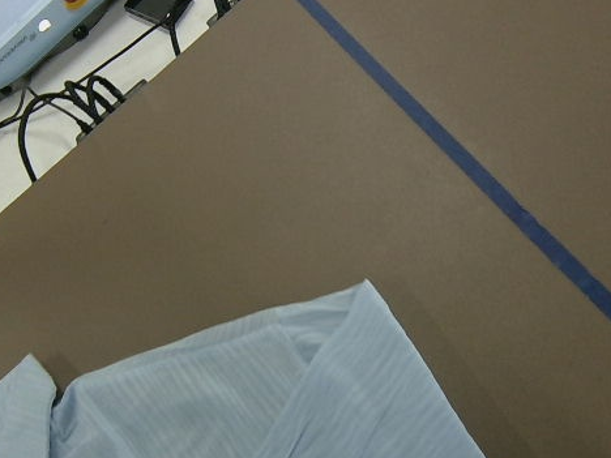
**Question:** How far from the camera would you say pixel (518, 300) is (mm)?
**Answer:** Around 310 mm

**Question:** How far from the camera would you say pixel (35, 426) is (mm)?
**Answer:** Around 378 mm

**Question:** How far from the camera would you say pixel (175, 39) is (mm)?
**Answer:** Around 576 mm

